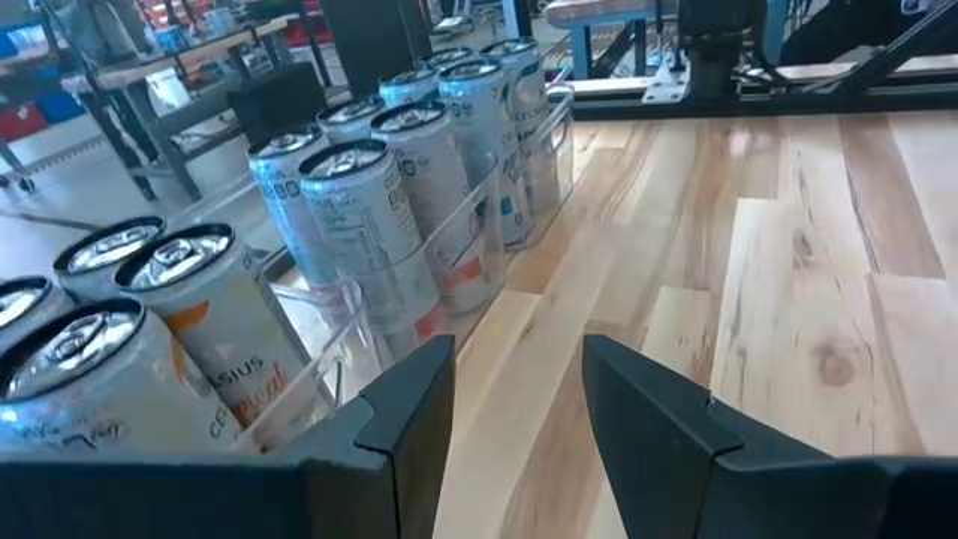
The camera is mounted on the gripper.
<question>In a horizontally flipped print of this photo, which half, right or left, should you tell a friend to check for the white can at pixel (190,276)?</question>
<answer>right</answer>
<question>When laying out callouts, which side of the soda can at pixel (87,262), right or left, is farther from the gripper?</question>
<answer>left</answer>
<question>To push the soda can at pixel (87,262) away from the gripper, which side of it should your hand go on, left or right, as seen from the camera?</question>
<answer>right</answer>
